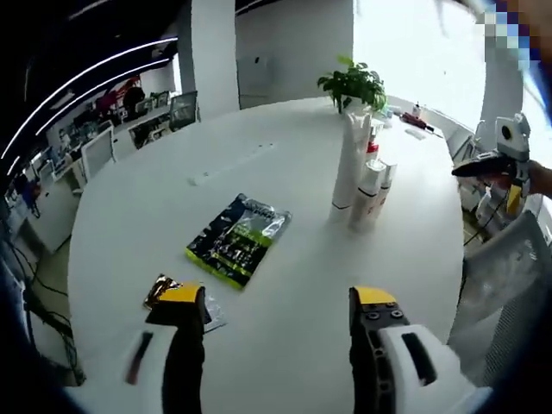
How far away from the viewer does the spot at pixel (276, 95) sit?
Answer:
276.7 centimeters
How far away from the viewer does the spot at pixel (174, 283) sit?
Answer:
21.8 centimeters
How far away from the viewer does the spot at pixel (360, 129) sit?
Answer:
19.8 centimeters
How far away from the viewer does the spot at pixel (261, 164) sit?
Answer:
45.2 centimeters
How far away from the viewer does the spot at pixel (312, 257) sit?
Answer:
25.1 centimeters
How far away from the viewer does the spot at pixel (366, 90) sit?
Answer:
69.2 centimeters
